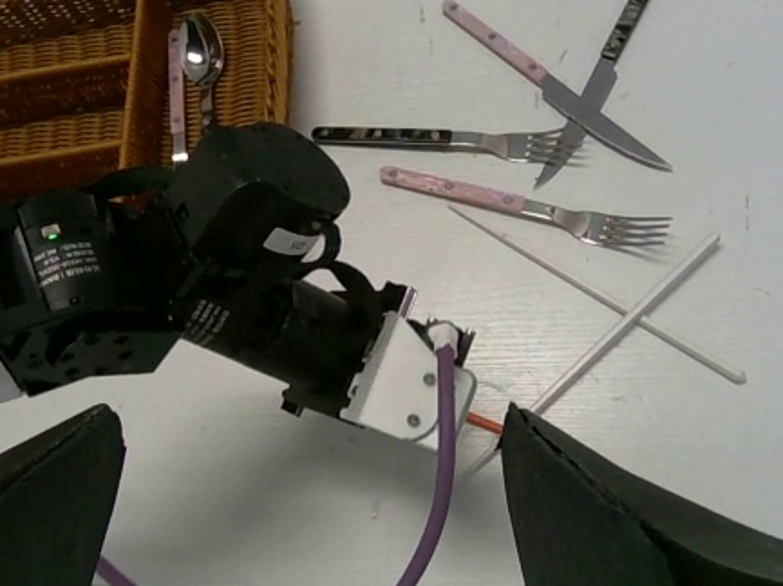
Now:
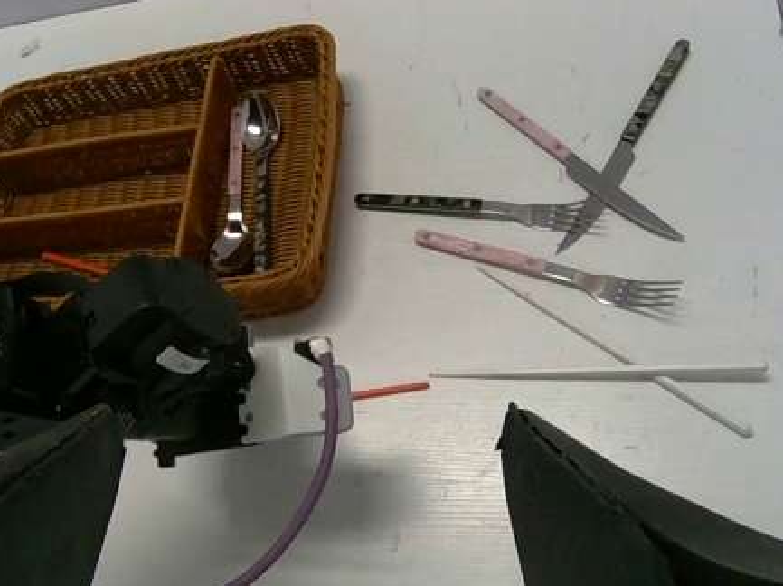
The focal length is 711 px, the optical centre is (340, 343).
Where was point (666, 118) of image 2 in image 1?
[650, 30]
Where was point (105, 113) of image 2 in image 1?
[25, 41]
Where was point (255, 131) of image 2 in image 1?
[196, 58]
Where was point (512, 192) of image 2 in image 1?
[484, 121]
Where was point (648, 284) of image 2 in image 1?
[635, 221]
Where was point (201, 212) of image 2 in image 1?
[142, 155]
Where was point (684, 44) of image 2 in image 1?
out of view
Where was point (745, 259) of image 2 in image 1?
[737, 189]
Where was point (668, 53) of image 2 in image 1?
out of view
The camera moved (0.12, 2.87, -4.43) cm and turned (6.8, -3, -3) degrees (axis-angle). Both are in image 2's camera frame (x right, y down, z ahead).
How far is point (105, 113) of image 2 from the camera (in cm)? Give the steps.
Same point in image 1: (25, 41)
Lens distortion: small
Corrected for the turn = (25, 41) rotated by (-6.8, 3, 3) degrees = (94, 127)
Disparity in y = 127 - 113 = 14 px
Pixels from centre = 127 - 343 = -216 px
Depth = (focal length × move down - pixels from centre × move ahead) / disparity = (711 × 2.87 - (-216) × (-4.43)) / 14 = (2040.57 - 956.88) / 14 = 1083.69 / 14 = 77.4 cm
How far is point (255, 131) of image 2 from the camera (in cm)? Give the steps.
Same point in image 1: (196, 58)
Lens distortion: small
Corrected for the turn = (196, 58) rotated by (-6.8, 3, 3) degrees = (251, 148)
Disparity in y = 148 - 131 = 17 px
Pixels from centre = 148 - 343 = -195 px
Depth = (focal length × move down - pixels from centre × move ahead) / disparity = (711 × 2.87 - (-195) × (-4.43)) / 17 = (2040.57 - 863.85) / 17 = 1176.72 / 17 = 69.2 cm
